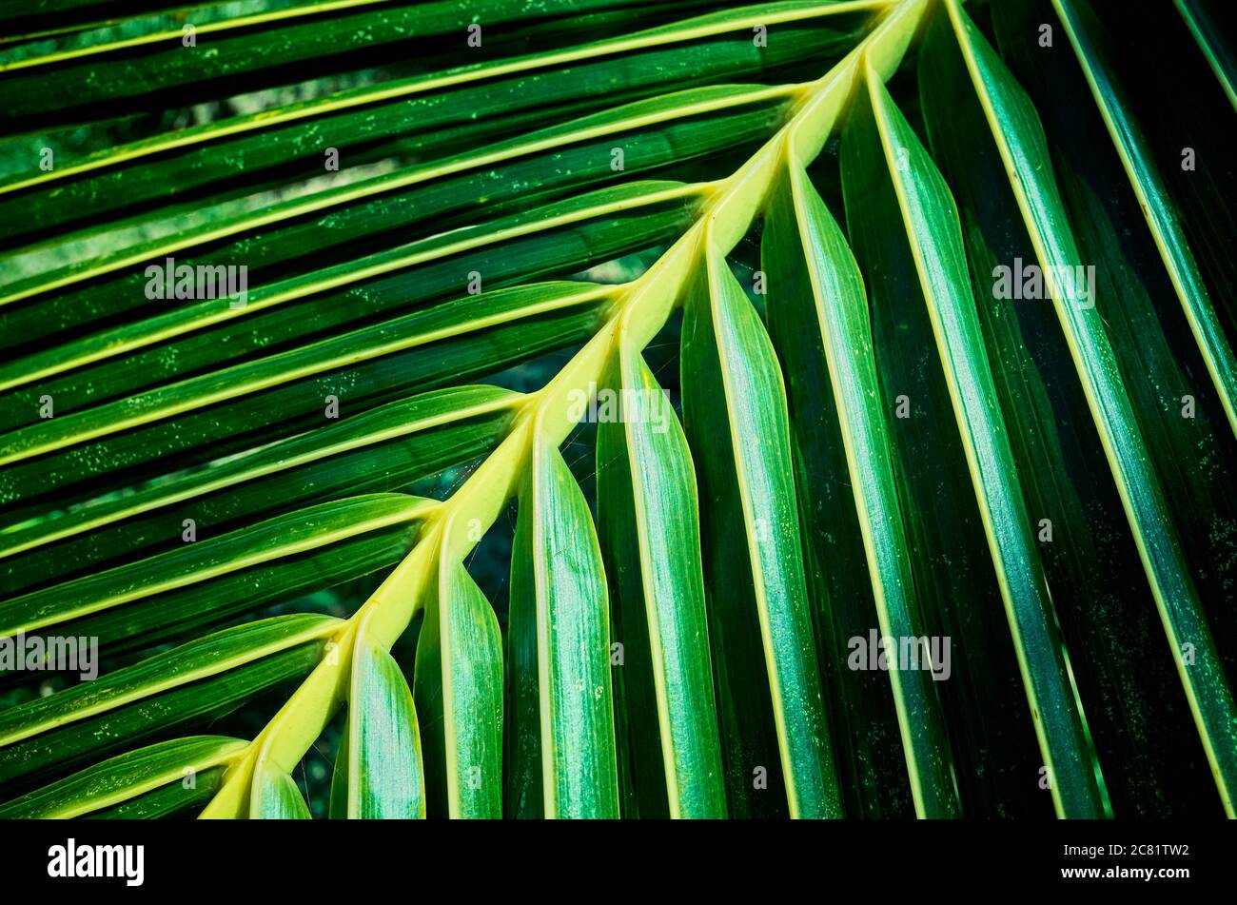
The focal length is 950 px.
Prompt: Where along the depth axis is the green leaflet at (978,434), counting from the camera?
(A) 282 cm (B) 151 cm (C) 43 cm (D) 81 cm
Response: C

